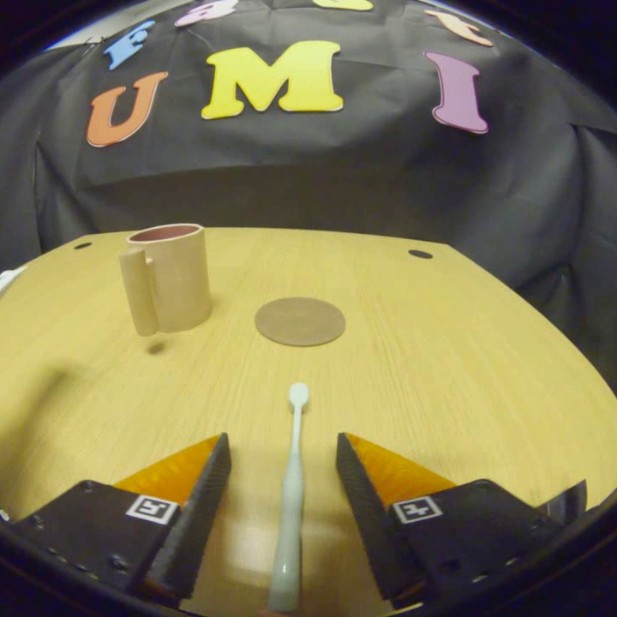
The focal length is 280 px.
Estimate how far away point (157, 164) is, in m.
0.58
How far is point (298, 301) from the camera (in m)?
0.31
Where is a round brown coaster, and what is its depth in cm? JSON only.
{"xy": [302, 322], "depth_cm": 27.1}
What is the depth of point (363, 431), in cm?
15.5
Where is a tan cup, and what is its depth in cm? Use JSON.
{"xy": [164, 258], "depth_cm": 20.9}
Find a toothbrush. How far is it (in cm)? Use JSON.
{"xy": [294, 485], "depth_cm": 11.6}
